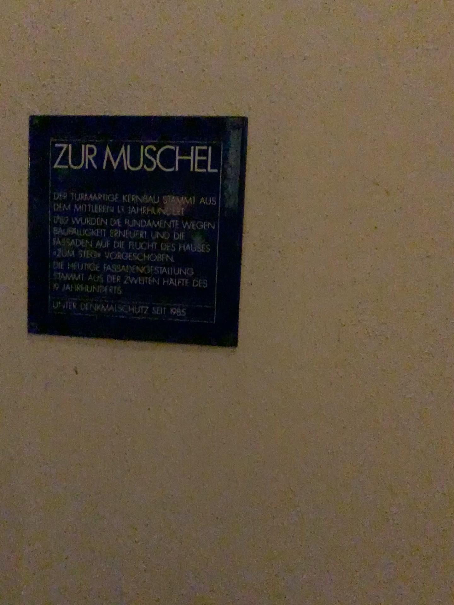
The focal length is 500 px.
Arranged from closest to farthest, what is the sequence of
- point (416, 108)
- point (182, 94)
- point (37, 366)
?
point (416, 108) < point (182, 94) < point (37, 366)

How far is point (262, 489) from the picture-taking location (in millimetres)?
638

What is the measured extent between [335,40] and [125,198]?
310mm

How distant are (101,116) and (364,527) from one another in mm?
606

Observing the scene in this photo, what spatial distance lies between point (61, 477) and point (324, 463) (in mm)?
349

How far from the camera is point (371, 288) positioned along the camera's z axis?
60 cm

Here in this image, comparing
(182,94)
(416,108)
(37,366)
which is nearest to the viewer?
(416,108)

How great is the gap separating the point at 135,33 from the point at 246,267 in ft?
1.04

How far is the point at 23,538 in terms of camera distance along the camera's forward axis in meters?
0.69

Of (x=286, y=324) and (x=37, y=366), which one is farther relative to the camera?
(x=37, y=366)

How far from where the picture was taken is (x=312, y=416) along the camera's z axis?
2.04ft

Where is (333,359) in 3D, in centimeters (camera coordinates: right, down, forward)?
(13, 8, 61)

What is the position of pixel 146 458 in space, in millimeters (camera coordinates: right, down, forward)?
(-103, 212, 657)

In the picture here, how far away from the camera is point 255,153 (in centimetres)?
61

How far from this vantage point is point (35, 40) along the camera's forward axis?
25.1 inches

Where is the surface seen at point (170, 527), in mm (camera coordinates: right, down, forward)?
(-73, 303, 662)

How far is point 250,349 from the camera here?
627 millimetres

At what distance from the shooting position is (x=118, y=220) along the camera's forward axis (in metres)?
0.64

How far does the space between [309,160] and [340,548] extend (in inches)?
18.8

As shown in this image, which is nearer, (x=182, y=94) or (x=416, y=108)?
(x=416, y=108)

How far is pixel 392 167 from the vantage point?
1.92 feet

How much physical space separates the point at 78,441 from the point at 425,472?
442 mm
